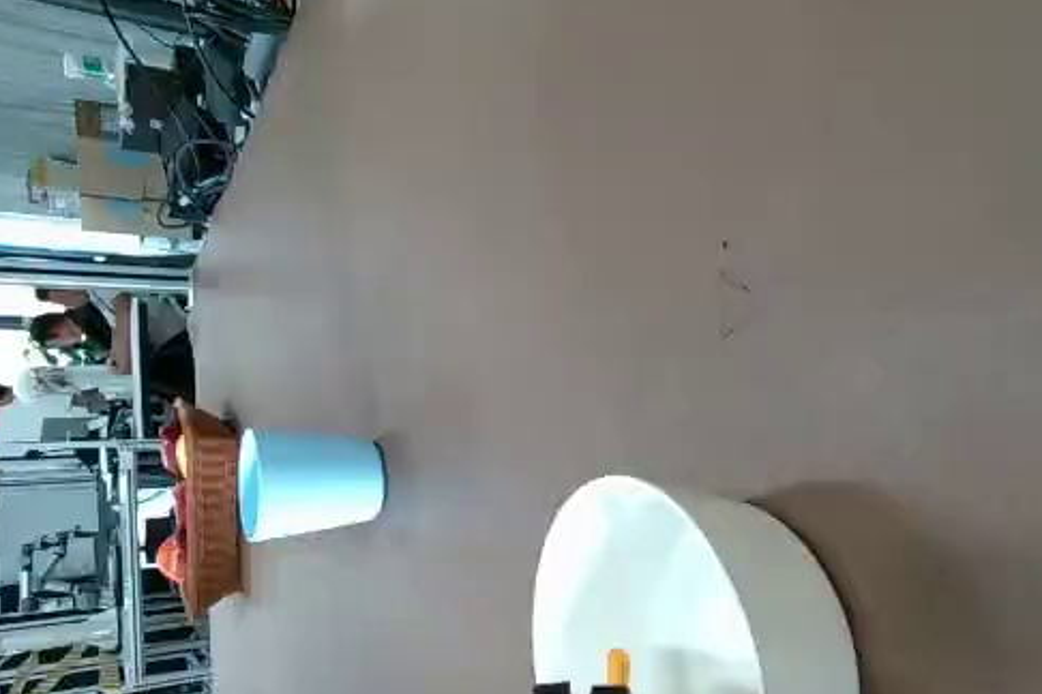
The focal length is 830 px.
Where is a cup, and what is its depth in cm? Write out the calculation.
Position in the image: (303, 480)
Endpoints: (239, 486), (384, 486)
Apparent size = 384 - 239 = 145 px
Actual size ≈ 9.9 cm
Distance = focal length × actual size / apparent size = 830 × 9.9 / 145 = 56.7 cm
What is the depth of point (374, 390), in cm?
58.8
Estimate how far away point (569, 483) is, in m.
0.357
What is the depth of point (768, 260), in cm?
25.1
